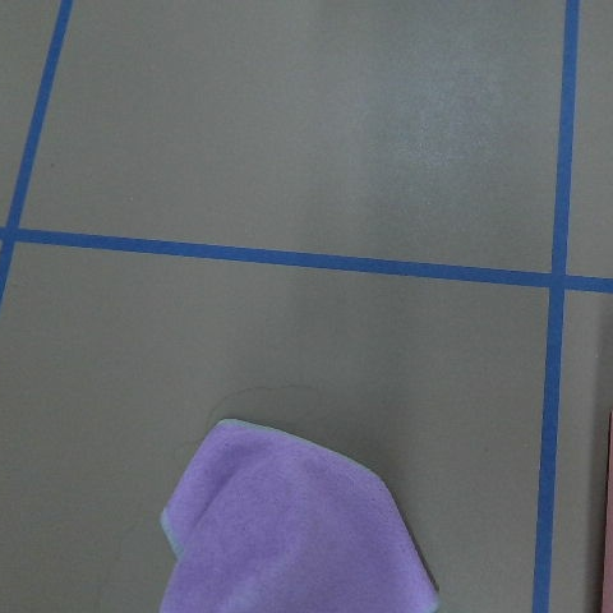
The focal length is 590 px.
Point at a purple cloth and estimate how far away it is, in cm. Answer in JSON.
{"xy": [281, 526], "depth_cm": 33.8}
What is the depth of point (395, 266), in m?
0.412
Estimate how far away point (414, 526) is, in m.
0.379
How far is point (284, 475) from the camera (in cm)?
35.5
